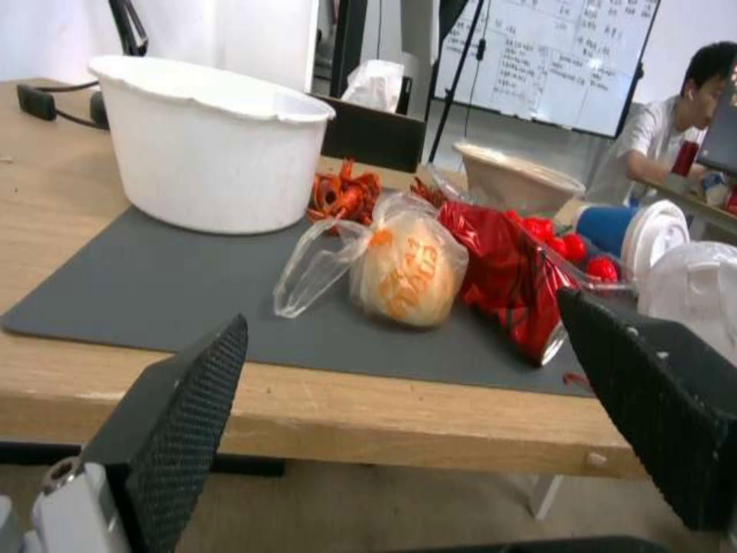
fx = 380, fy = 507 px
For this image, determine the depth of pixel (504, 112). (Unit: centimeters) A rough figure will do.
255 cm.

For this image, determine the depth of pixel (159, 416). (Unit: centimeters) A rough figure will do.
7 cm.

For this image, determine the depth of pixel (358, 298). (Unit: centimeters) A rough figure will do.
27 cm.

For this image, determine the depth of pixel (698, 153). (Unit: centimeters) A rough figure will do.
128 cm.

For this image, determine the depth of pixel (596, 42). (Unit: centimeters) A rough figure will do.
248 cm.

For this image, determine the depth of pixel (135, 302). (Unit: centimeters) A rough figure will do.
23 cm.

